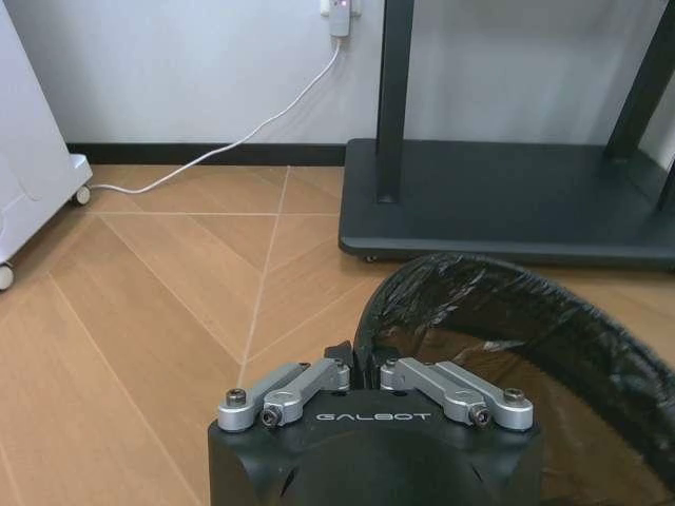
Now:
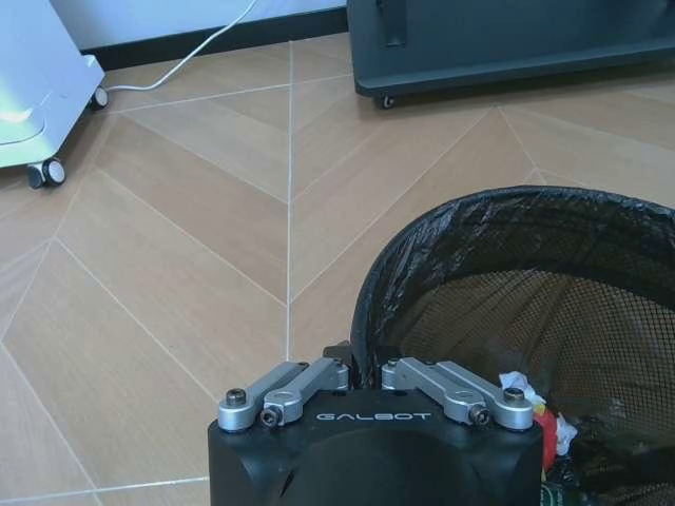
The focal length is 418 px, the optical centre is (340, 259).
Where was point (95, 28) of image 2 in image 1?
[95, 125]
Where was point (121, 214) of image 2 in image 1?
[57, 343]
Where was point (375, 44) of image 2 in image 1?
[367, 197]
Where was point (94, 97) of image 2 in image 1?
[75, 196]
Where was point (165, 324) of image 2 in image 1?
out of view
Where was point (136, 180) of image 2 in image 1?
[87, 301]
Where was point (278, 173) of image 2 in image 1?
[241, 322]
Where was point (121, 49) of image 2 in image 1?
[118, 147]
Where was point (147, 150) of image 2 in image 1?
[110, 265]
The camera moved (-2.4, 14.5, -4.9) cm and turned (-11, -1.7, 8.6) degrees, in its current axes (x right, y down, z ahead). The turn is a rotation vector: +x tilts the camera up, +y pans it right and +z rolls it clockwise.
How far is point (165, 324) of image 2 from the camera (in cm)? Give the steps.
In image 1: out of view, so can't triangulate
Estimated depth ≈ 55.5 cm
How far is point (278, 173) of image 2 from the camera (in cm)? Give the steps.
In image 1: (241, 322)
Lens distortion: small
Corrected for the turn = (241, 322) rotated by (11, 1.7, -8.6) degrees = (260, 254)
Parallax in y = 254 - 173 = 81 px
Pixels from centre = 254 - 259 = -5 px
Depth = (focal length · move down - pixels from centre · move ahead) / parallax = (418 · 14.5 - (-5) · (-4.9)) / 81 = (6061 - 24.5) / 81 = 6036.5 / 81 = 74.5 cm
